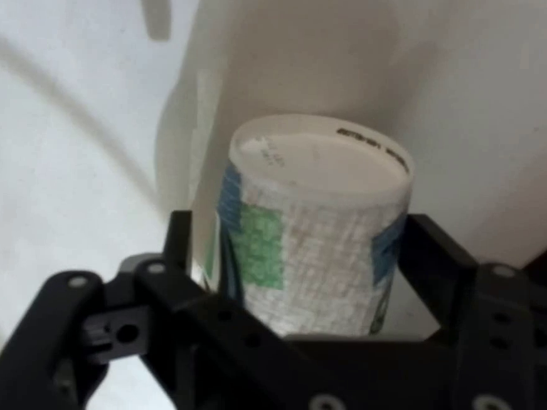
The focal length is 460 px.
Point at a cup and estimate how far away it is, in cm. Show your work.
Position in the image: (314, 259)
Edge pixels: (218, 209), (397, 245)
Apparent size = √((397 − 218)² + (245 − 209)²) = 183 px
Actual size ≈ 5.7 cm
Depth = focal length × actual size / apparent size = 460 × 5.7 / 183 = 14.3 cm
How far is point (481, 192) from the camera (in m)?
0.201
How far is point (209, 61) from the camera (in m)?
0.164
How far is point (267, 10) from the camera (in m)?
0.153
